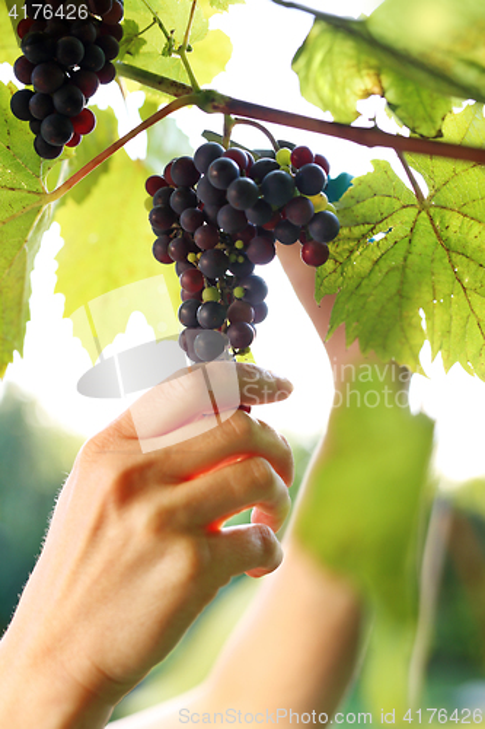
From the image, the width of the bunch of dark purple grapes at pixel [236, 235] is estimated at 8.2 centimeters.
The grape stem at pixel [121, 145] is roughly 0.3 centimeters across.
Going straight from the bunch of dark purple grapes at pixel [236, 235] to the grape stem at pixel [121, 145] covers 6.4 centimeters.
